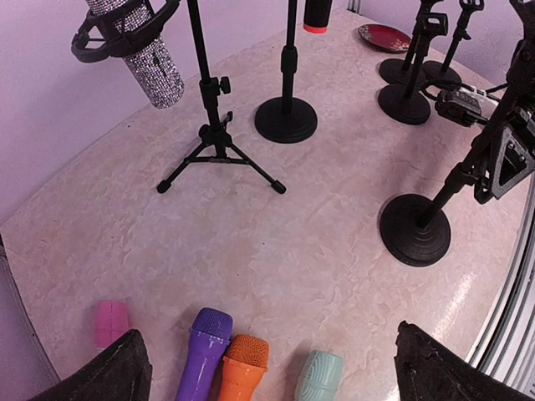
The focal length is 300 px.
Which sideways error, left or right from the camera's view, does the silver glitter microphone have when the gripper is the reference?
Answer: left
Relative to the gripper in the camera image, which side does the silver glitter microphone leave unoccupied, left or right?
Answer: right
